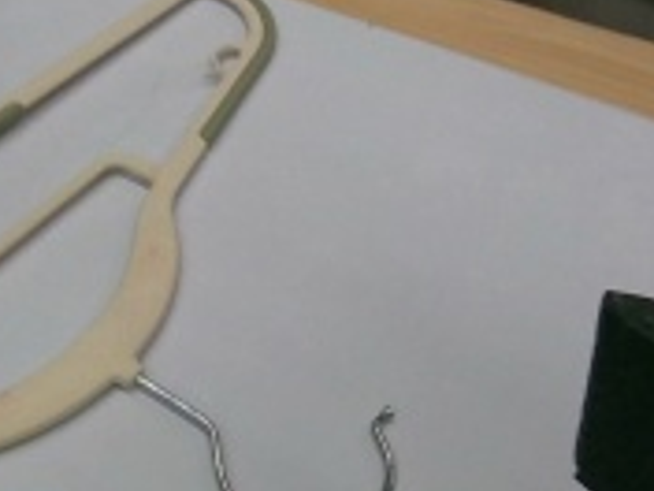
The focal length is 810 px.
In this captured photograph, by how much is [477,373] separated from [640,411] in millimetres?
149

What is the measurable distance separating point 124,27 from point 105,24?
0.01m

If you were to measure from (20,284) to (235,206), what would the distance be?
0.08 meters

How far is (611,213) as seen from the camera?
299mm

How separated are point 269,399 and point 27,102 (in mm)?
173

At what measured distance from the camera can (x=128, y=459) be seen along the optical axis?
8.30 inches

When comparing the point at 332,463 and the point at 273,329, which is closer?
the point at 332,463

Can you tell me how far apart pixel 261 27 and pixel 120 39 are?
0.06 meters

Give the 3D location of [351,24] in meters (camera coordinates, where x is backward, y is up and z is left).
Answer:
(-0.383, 0.101, -0.009)

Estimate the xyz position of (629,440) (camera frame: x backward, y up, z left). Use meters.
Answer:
(-0.097, -0.022, -0.034)

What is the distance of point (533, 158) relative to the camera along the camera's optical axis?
0.32 meters

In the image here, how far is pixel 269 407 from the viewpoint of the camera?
22.7 centimetres

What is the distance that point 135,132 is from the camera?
316mm

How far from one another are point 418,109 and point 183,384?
0.533 feet

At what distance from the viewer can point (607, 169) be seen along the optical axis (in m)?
0.32

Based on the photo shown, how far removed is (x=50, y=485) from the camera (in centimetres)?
20.3

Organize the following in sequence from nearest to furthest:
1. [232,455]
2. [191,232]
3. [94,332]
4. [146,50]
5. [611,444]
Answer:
[611,444]
[232,455]
[94,332]
[191,232]
[146,50]

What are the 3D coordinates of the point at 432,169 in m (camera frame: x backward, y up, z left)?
(-0.311, 0.028, -0.037)

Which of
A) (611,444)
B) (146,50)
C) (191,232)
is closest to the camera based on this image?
(611,444)

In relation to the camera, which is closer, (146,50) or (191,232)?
(191,232)

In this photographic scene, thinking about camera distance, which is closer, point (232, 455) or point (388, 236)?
point (232, 455)

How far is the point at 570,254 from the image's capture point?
0.28 metres

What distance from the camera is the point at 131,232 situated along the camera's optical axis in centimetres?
27.5
